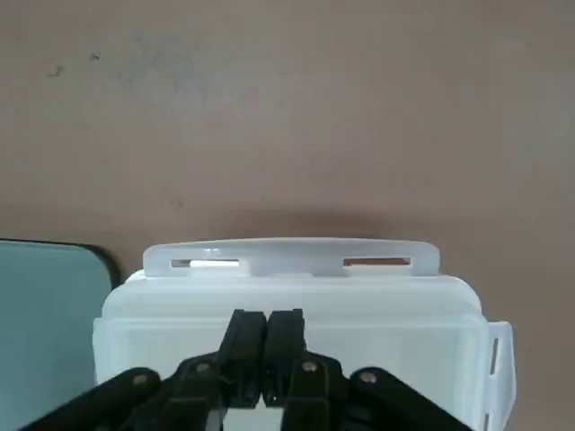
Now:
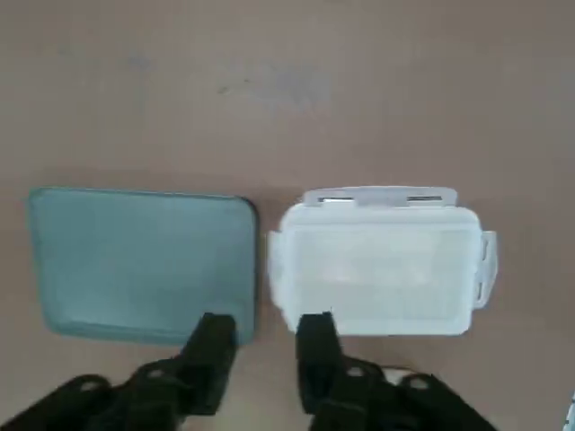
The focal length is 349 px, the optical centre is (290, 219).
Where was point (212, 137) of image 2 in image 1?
[41, 148]
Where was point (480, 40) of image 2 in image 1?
out of view
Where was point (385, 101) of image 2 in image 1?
[319, 93]
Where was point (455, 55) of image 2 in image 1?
[426, 21]
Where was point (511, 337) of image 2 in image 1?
out of view
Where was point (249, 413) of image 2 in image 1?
out of view
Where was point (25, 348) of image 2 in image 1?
out of view
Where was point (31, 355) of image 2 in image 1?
out of view
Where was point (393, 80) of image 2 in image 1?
[330, 59]
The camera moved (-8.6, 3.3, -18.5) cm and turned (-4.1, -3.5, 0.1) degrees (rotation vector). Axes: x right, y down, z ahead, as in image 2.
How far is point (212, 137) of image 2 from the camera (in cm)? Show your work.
Same point in image 1: (41, 148)
Lens distortion: small
With the camera's turn undone = (41, 148) rotated by (4.1, 3.5, -0.1) degrees = (68, 125)
Disparity in x = 68 - 212 = -144 px
Pixels from centre = 68 - 290 = -222 px
Depth = (focal length · move right - pixels from centre · move ahead) / disparity = (349 · (-8.6) - (-222) · (-18.5)) / (-144) = (-3001.4 - 4107) / (-144) = -7108.4 / (-144) = 49.4 cm
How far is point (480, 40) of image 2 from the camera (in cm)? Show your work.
Same point in image 1: out of view, so can't triangulate
Depth by eye ≈ 43.6 cm
